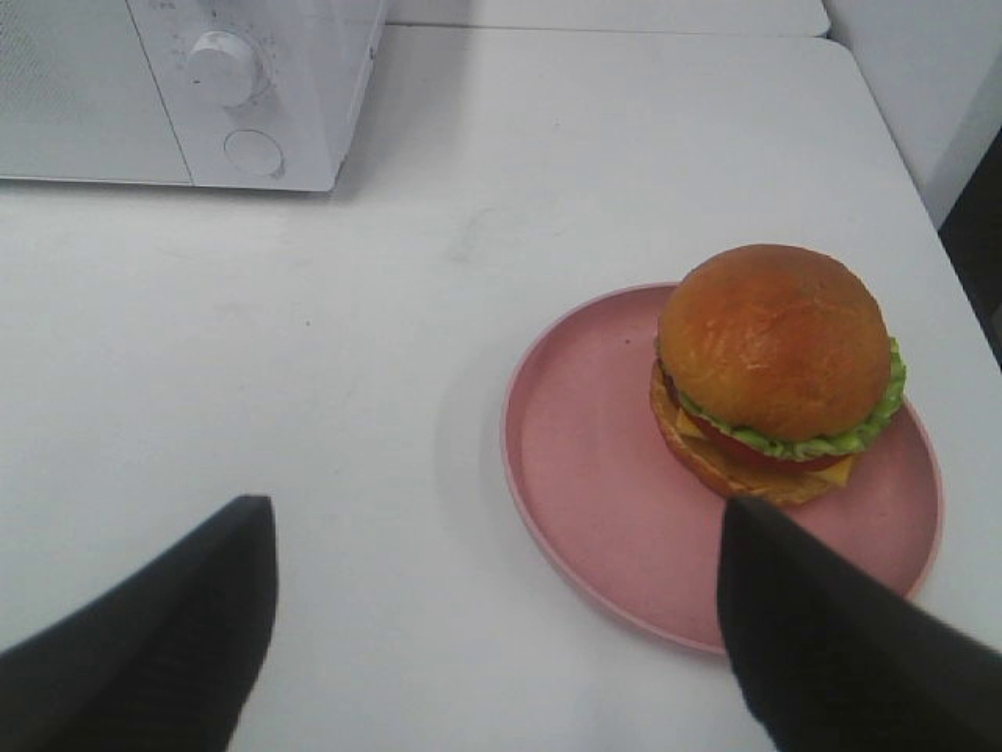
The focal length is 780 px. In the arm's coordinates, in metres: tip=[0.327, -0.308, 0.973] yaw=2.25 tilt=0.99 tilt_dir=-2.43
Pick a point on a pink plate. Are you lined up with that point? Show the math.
Pink plate: at (595, 488)
Spot straight below the gripper: below the image
Error right in the image ≈ 0.042 m
Error up in the image ≈ 0.125 m
Image right, in the arm's axes = (cos(yaw), sin(yaw)) = (cos(2.25), sin(2.25)) = (-0.628, 0.778)
Image up, in the arm's axes = (-sin(yaw), cos(yaw)) = (-0.778, -0.628)
Move = error right · image right + error up · image up = 0.042 · (-0.628, 0.778) + 0.125 · (-0.778, -0.628) = (-0.124, -0.046) m
Target = tip + move = (0.327, -0.308) + (-0.124, -0.046) = (0.203, -0.354) m
Distance to move = √((-0.124)² + (-0.046)²) = 0.132 m
Lined up (within 0.02 m)? 0.132 ≥ 0.02, so no
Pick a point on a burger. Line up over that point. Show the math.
Burger: at (775, 368)
Spot straight below the gripper: below the image
Error right in the image ≈ 0.114 m
Error up in the image ≈ 0.141 m
Image right, in the arm's axes = (cos(yaw), sin(yaw)) = (cos(2.25), sin(2.25)) = (-0.628, 0.778)
Image up, in the arm's axes = (-sin(yaw), cos(yaw)) = (-0.778, -0.628)
Move = error right · image right + error up · image up = 0.114 · (-0.628, 0.778) + 0.141 · (-0.778, -0.628) = (-0.181, 0.000) m
Target = tip + move = (0.327, -0.308) + (-0.181, 0.000) = (0.146, -0.308) m
Distance to move = √((-0.181)² + 0.000²) = 0.181 m
Lined up before the move (within 0.02 m)? 0.181 ≥ 0.02, so no
